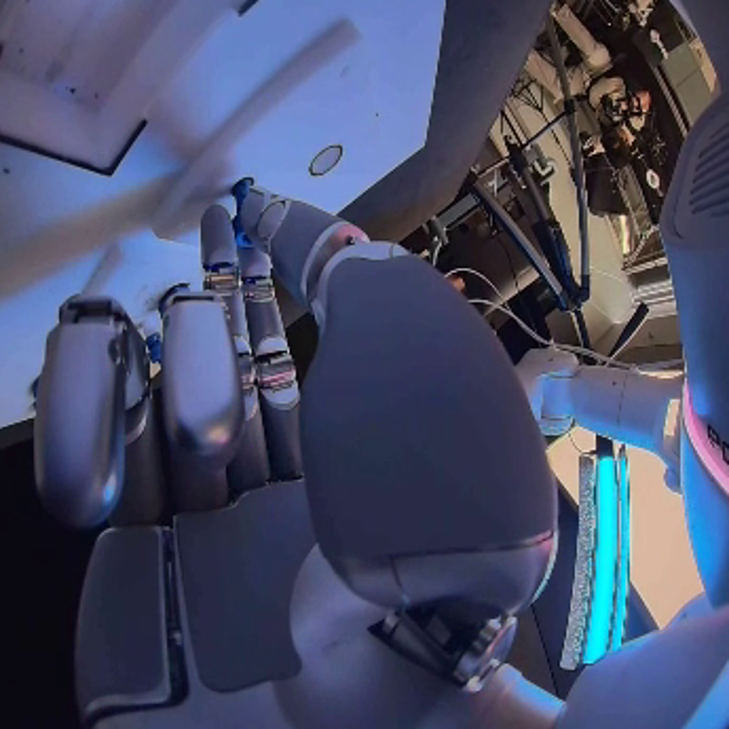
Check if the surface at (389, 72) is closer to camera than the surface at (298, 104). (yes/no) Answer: no
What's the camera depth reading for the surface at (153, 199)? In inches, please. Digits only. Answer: 3
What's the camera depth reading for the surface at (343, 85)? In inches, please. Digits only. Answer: 4
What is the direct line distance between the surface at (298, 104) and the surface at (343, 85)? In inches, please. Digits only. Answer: 1
